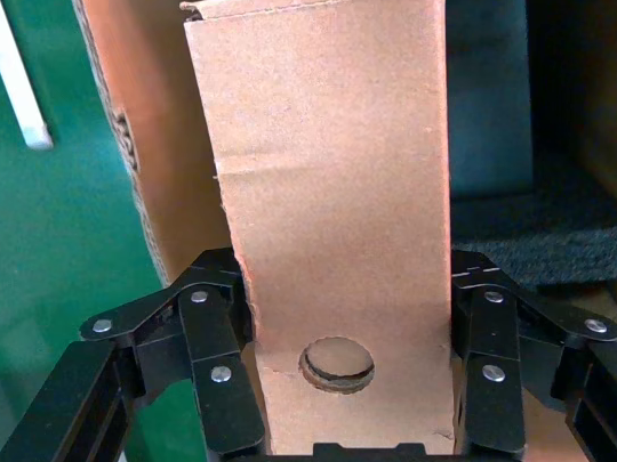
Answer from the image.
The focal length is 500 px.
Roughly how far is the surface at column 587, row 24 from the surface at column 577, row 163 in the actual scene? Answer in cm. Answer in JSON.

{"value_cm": 12.6}

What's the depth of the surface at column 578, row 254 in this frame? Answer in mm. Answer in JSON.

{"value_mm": 364}

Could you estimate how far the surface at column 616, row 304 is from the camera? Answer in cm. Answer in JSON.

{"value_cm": 40.4}

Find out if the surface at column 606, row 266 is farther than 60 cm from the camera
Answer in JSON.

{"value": false}

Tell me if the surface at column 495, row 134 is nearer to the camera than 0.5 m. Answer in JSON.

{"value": true}

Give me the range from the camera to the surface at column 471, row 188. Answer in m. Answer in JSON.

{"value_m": 0.445}

